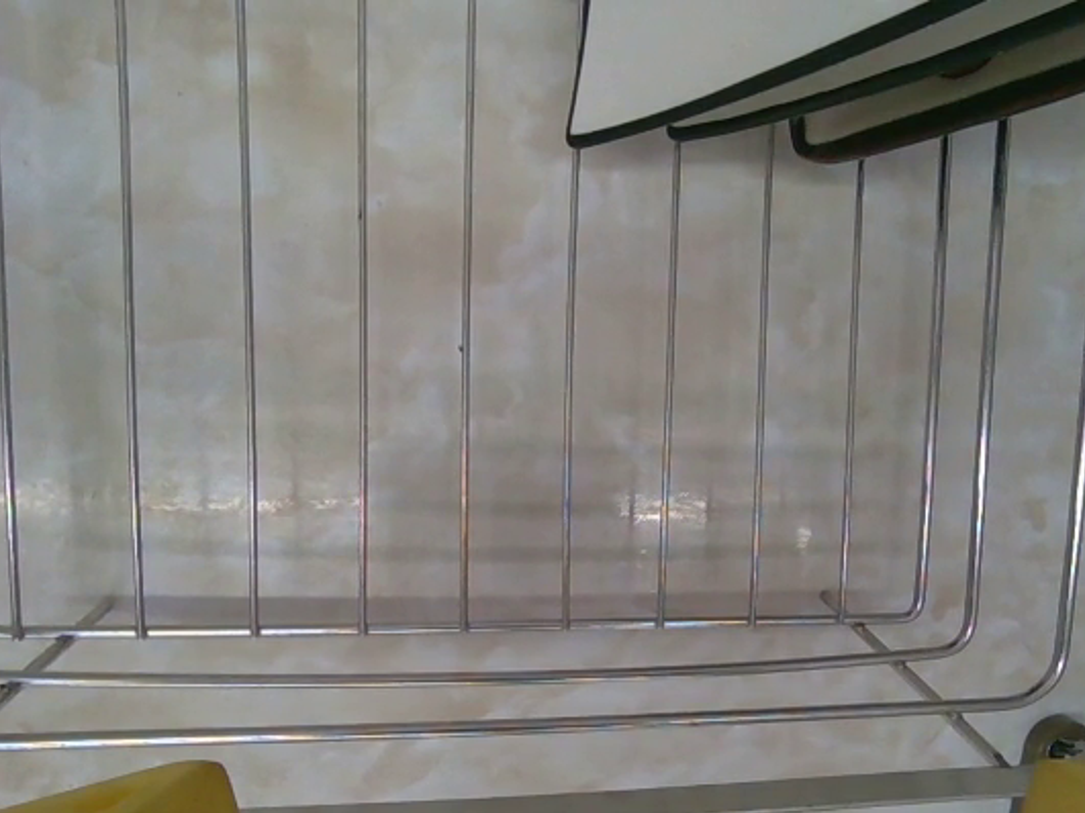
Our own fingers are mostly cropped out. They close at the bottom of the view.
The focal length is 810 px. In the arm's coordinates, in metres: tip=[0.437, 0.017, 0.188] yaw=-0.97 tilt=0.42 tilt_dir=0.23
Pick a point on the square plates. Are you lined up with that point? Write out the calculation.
Square plates: pixel (746, 54)
Where the gripper would land: (540, 572)
Gap right in the picture ≈ 0.041 m
Gap up in the picture ≈ 0.129 m
Picture right, in the arm's axes = (cos(yaw), sin(yaw)) = (cos(-0.97), sin(-0.97)) = (0.565, -0.825)
Picture up, in the arm's axes = (-sin(yaw), cos(yaw)) = (0.825, 0.565)
Move = gap right × picture right + gap up × picture up = 0.041 × (0.565, -0.825) + 0.129 × (0.825, 0.565) = (0.130, 0.039) m
Goal = tip + move = (0.437, 0.017) + (0.130, 0.039) = (0.567, 0.056) m
Length of the move = √(0.130² + 0.039²) = 0.136 m
Lined up (within 0.02 m)? 0.136 ≥ 0.02, so no
